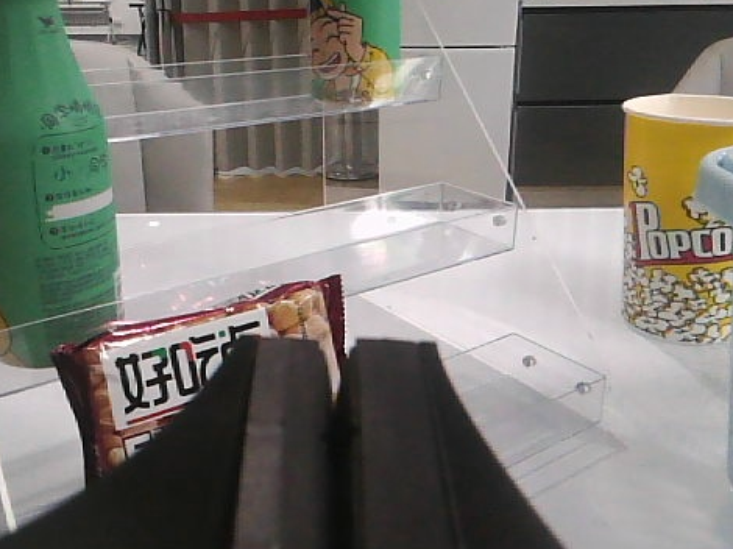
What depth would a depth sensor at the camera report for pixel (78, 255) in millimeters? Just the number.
346
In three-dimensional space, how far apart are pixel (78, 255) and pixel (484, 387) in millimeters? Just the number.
305
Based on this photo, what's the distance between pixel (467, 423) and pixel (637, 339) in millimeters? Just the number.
557
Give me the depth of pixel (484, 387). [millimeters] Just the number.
546
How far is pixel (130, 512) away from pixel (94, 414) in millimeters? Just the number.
269
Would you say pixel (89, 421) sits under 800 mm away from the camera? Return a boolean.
true
